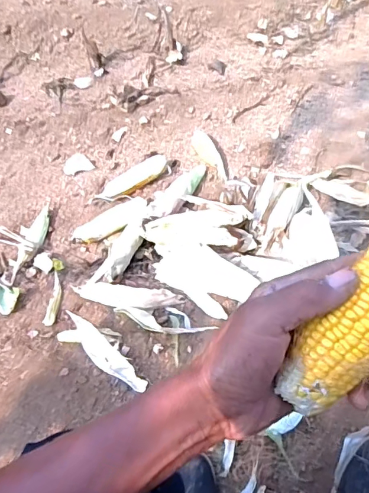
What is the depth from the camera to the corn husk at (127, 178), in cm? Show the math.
Edge pixels: (97, 198), (167, 159)
Real size across the line of sight ≈ 19.6 cm
Size in pixels = √((167 − 97)² + (198 − 159)²) = 80 px
Focal length ≈ 440 px
Distance = focal length × real size ÷ size in pixels = 440 × 19.6 ÷ 80 = 107.8 cm
